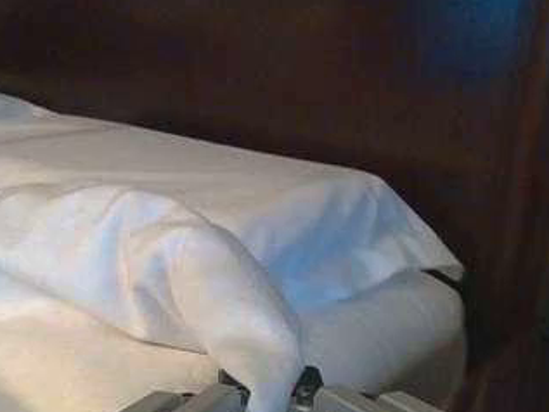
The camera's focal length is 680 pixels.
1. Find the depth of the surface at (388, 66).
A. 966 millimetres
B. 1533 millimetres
A
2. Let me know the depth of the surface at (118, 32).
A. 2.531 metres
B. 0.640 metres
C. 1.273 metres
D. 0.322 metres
C
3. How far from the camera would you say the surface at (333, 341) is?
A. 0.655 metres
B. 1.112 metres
A
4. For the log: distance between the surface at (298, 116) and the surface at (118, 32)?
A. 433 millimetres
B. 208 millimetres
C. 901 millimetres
A
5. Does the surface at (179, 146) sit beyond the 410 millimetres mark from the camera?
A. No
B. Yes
B
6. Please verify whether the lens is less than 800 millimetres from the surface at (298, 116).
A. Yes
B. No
B
